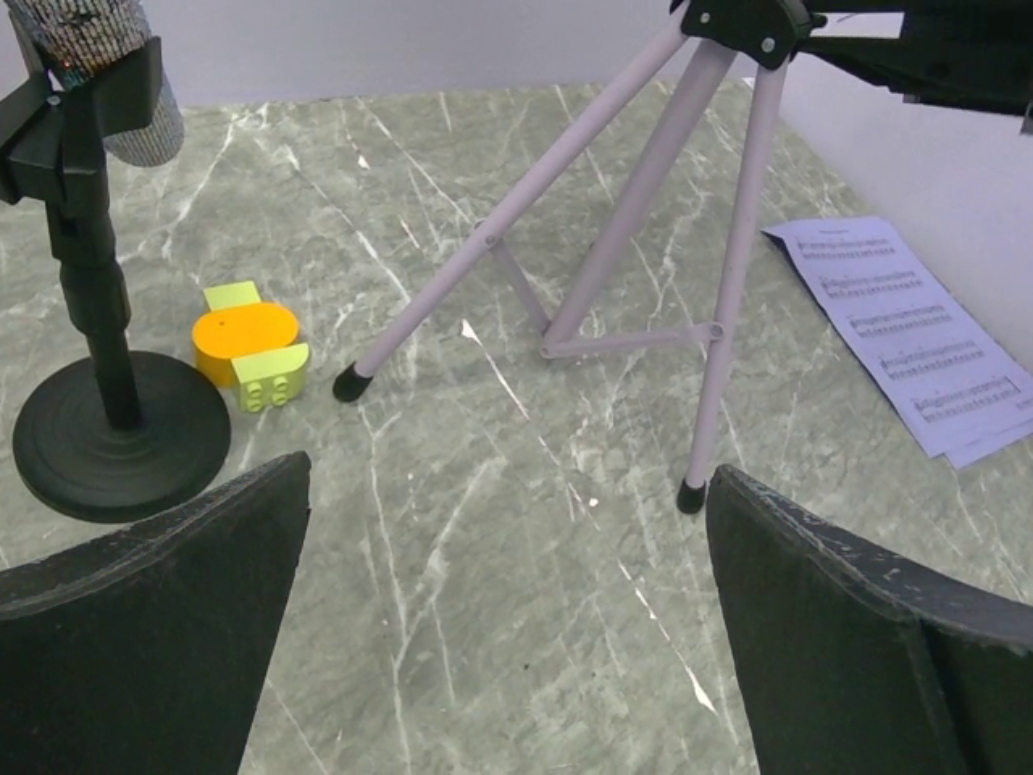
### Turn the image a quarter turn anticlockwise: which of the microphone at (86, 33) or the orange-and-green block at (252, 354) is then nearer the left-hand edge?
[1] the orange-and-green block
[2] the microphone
[2] the microphone

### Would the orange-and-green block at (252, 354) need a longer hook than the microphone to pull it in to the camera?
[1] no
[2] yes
[2] yes

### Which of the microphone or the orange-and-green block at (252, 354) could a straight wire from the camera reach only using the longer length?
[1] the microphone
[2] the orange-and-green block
[2] the orange-and-green block

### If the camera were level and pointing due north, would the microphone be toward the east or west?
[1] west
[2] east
[1] west

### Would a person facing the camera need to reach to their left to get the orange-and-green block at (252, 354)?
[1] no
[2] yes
[1] no

